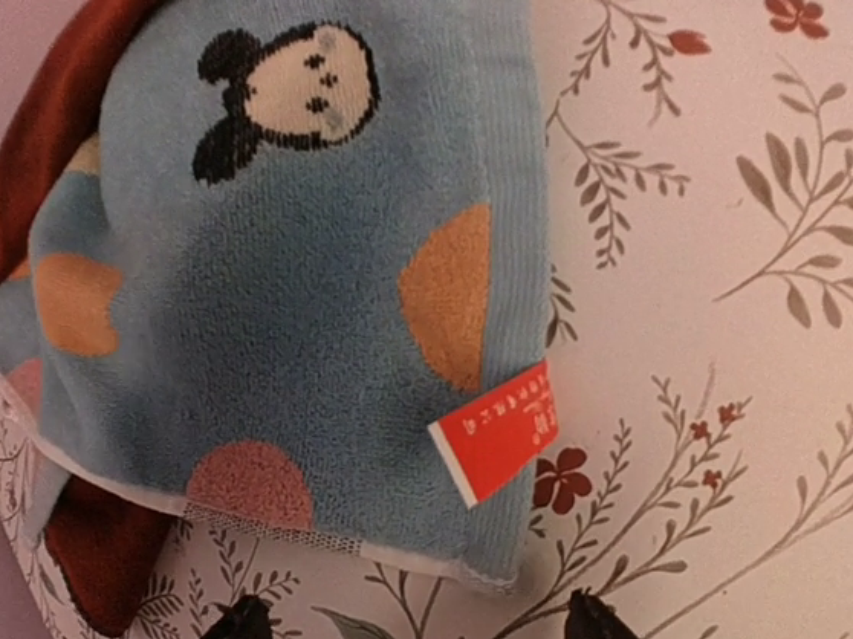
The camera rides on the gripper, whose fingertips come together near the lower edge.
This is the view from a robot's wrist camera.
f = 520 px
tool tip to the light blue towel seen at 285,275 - 0.089 metres
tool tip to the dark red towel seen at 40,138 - 0.224 metres
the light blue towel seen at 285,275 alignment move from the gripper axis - left by 0.035 metres; up by 0.050 metres
